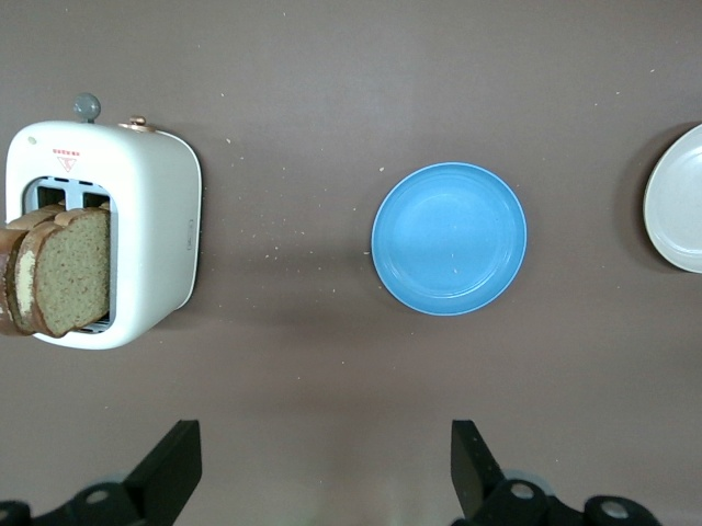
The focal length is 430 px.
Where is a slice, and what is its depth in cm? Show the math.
Position in the image: (61, 271)
Edge pixels: (62, 213), (62, 335)
Span in pixels = 335 - 213 = 122 px
Physical span: about 10.9 cm
Depth = focal length * physical span / span in pixels = 430 * 10.9 / 122 = 38.4 cm
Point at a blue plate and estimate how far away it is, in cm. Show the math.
Position in the image: (450, 227)
Edge pixels: (372, 238), (525, 238)
Span in pixels = 525 - 372 = 153 px
Physical span: about 19.8 cm
Depth = focal length * physical span / span in pixels = 430 * 19.8 / 153 = 55.6 cm
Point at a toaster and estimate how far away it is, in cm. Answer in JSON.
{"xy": [133, 164], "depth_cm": 38.9}
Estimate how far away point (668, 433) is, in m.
0.639
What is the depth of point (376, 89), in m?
0.522
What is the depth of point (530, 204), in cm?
55.7
